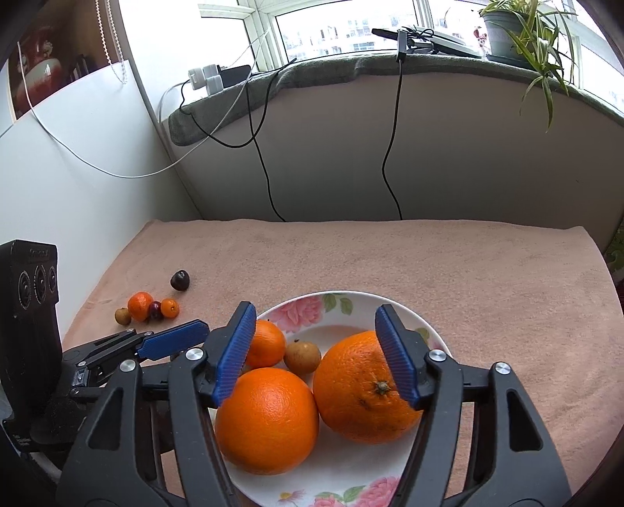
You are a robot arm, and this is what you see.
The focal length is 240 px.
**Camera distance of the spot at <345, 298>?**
19.1 centimetres

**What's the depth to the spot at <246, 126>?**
38.7 centimetres

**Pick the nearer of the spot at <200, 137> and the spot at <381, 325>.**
The spot at <381, 325>

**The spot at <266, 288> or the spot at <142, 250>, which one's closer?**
The spot at <266, 288>

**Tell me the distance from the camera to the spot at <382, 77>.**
27.4 centimetres

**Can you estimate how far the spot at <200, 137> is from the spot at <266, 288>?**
37.6 centimetres

